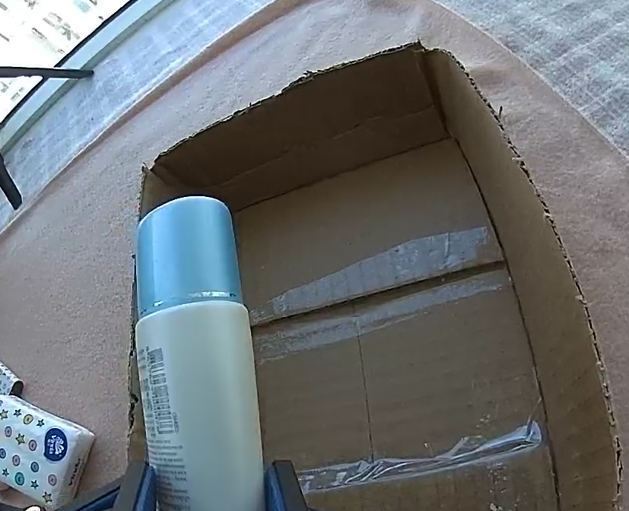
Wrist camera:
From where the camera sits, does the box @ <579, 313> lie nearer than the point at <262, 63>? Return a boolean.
True

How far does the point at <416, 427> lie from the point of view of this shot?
18.7 cm or so.

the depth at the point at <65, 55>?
It's 52.9 cm away.

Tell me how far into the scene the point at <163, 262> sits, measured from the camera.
11.5 cm.

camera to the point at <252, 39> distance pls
38.1 cm, roughly.

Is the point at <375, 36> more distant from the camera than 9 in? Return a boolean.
True

